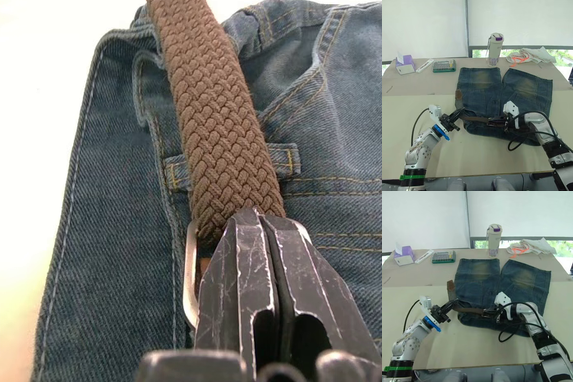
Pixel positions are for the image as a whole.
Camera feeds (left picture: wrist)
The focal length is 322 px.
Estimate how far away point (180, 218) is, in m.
0.118
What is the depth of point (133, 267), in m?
0.110
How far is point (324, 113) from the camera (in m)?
0.147
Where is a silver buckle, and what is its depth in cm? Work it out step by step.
Position in the image: (190, 271)
Edges: (189, 223), (191, 327)
Apparent span = sqrt((191 - 189)^2 + (327 - 223)^2) = 104 px
Physical span ≈ 3.0 cm
Depth = focal length * physical span / apparent span = 322 * 3.0 / 104 = 9.3 cm
